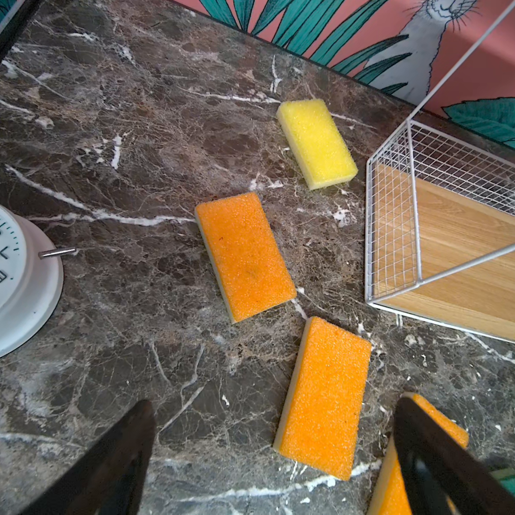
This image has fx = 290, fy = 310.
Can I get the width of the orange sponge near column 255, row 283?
Maybe 6.8 centimeters.
